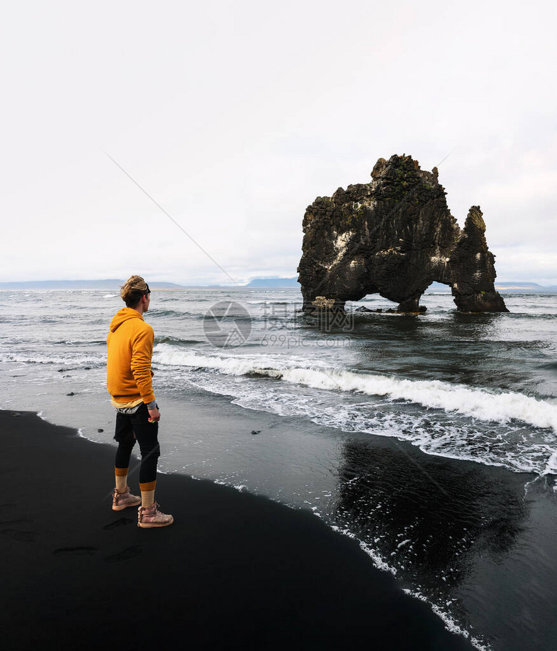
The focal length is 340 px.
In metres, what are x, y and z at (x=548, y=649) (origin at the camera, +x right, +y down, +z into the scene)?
(2.00, 2.39, 2.53)

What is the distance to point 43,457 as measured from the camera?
554cm

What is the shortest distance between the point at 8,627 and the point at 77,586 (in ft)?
1.58

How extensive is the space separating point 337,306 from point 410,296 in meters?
7.44

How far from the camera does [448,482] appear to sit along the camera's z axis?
4.96m

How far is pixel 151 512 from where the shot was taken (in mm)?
3734

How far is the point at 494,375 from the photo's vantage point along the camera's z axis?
11414 millimetres

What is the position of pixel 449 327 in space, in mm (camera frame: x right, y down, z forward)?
(12473, 142, 25016)

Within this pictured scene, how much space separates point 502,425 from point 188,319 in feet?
98.1

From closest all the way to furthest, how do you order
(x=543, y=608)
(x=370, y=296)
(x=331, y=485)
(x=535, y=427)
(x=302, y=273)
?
1. (x=543, y=608)
2. (x=331, y=485)
3. (x=535, y=427)
4. (x=302, y=273)
5. (x=370, y=296)

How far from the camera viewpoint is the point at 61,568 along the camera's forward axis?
10.2 ft

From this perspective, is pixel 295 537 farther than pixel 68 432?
No

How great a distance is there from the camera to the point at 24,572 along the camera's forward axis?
3029 mm

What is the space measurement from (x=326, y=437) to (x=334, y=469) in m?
1.26

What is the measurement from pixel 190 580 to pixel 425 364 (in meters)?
12.2

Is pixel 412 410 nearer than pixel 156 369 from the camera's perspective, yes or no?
Yes

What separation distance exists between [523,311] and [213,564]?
47.2 meters

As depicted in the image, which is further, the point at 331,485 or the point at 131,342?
the point at 331,485

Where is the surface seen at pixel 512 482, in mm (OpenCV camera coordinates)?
(3353, 2254, 4902)

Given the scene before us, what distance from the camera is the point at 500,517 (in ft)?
13.5

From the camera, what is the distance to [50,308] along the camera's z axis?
48.6 meters

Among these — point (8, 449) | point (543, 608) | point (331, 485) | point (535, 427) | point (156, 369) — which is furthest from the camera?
point (156, 369)

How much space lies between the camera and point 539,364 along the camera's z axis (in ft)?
42.6
